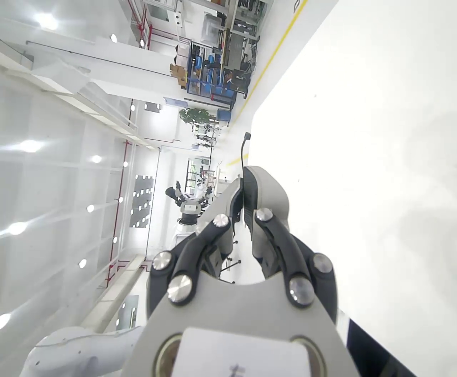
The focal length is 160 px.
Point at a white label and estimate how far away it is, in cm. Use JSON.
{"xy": [207, 352], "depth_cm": 4.4}
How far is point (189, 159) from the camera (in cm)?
678.1
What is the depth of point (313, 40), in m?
0.416
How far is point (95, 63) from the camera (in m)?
3.602
